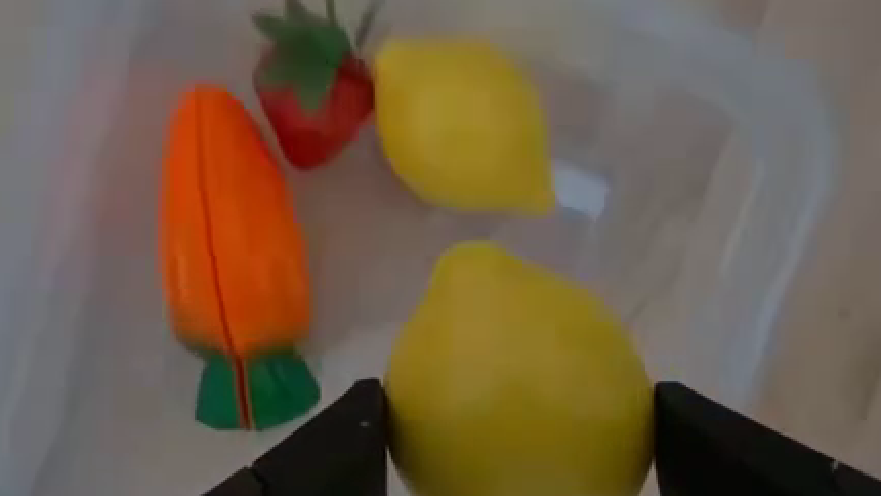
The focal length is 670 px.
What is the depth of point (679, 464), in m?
0.09
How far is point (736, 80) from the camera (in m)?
0.22
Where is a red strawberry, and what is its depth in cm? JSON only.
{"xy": [314, 83], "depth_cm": 16.7}
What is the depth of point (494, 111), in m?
0.17
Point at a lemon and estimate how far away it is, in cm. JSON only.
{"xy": [519, 388], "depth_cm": 9.3}
